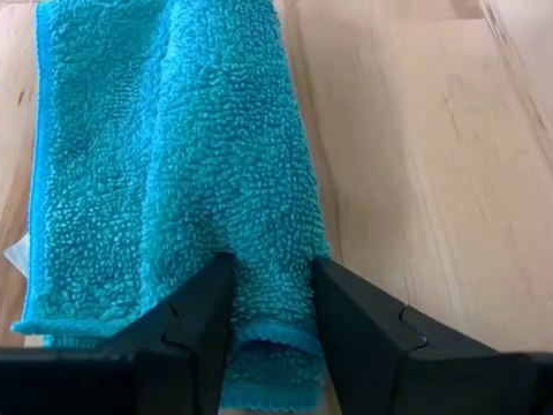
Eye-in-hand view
[request] Find the distance between the surface at 136,219 and the surface at 487,156. Roughly is fine.
[reply] 122 mm.
[request] What is the direct line distance between the surface at 296,198 and the surface at 270,65? Roughly is fine.
[reply] 46 mm.
[request] Which lies at the greater depth: the surface at 270,65 or the surface at 305,324?
[reply] The surface at 270,65.
[request] From where this photo was taken, how far away is the surface at 136,219? Roughly is fine.
[reply] 112 mm.
[request] Tell me if the surface at 20,332 is beyond 60 mm from the camera.
[reply] Yes.
